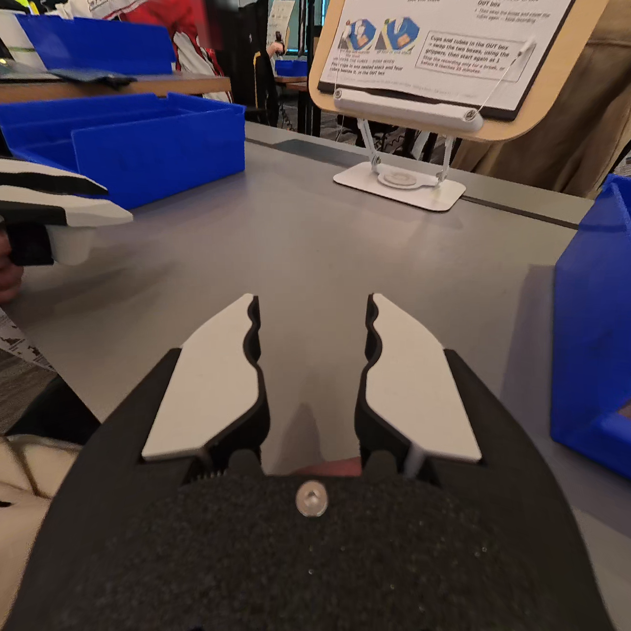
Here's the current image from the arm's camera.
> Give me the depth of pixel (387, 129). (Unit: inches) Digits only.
101.1
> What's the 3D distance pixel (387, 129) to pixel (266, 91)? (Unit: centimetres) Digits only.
167.3
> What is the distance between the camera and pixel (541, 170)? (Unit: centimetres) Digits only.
116.8
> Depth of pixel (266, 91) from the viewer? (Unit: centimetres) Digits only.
136.0
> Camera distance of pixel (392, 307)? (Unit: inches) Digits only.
4.5
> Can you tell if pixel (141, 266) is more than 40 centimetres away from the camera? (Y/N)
N
